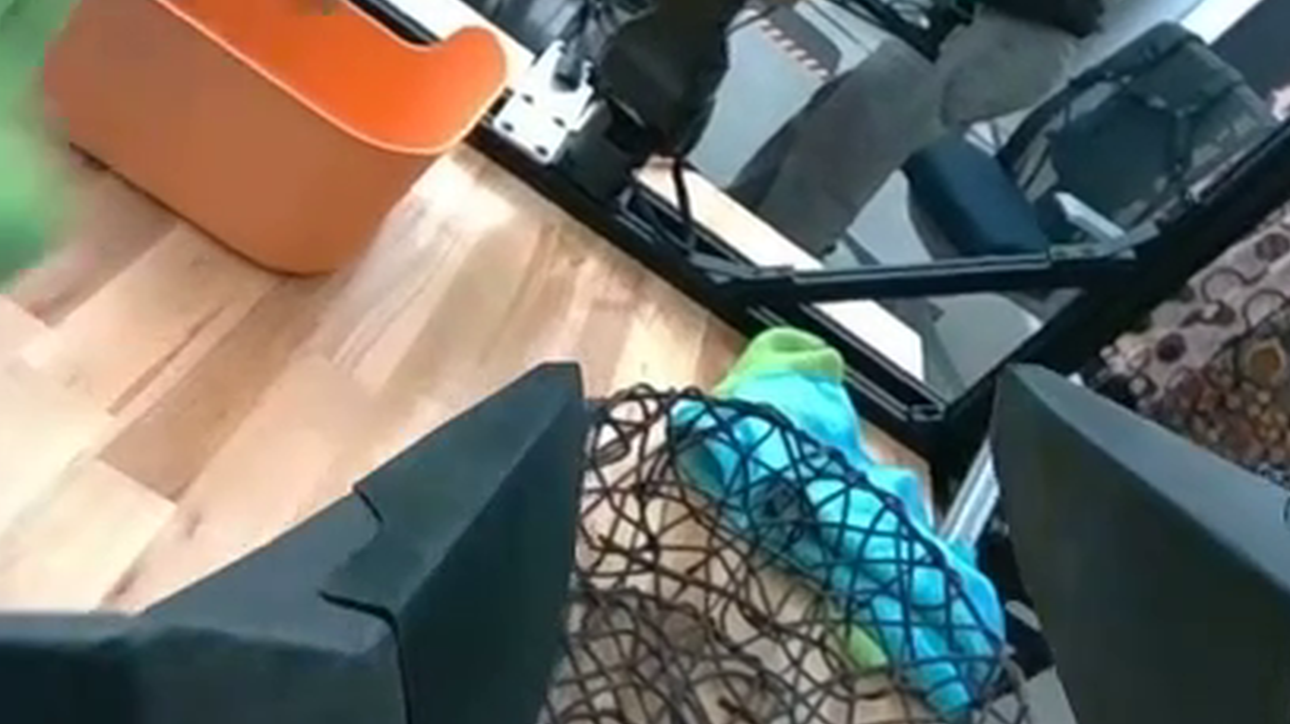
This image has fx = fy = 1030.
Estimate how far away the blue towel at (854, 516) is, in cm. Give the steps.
Physical size ~ 24.4 cm
Edge pixels: (727, 380), (997, 669)
Apparent size = sqrt((997 - 727)**2 + (669 - 380)**2) = 396 px
Depth = focal length * physical size / apparent size = 1030 * 24.4 / 396 = 63.5 cm
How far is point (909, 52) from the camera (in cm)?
192.3
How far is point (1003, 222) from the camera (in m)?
2.59
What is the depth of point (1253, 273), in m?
3.10
